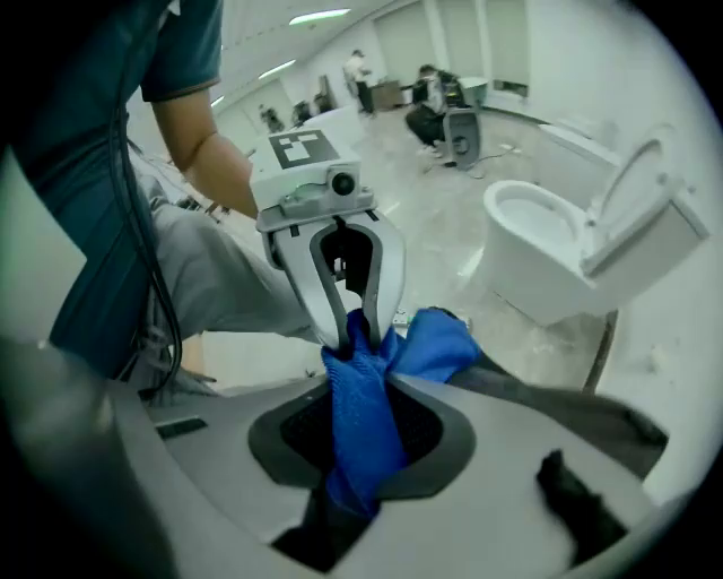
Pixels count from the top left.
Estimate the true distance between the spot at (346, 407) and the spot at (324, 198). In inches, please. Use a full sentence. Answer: Measured in 3D, the distance from the spot at (346, 407) to the spot at (324, 198) is 6.2 in.
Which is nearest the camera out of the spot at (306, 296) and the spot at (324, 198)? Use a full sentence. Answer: In this photo, of the spot at (306, 296) and the spot at (324, 198), the one closer to the camera is the spot at (306, 296).
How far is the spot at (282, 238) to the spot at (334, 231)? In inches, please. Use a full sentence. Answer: The distance separating the spot at (282, 238) and the spot at (334, 231) is roughly 1.8 in.
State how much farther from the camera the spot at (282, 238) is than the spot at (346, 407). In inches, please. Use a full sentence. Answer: Along the optical axis, the spot at (282, 238) is offset behind the spot at (346, 407) by 2.2 in.
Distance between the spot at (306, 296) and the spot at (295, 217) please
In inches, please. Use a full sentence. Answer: From the spot at (306, 296) to the spot at (295, 217) it is 3.2 in.
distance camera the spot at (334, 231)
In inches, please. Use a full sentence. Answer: Seen from the camera, the spot at (334, 231) lies at a depth of 5.7 in.
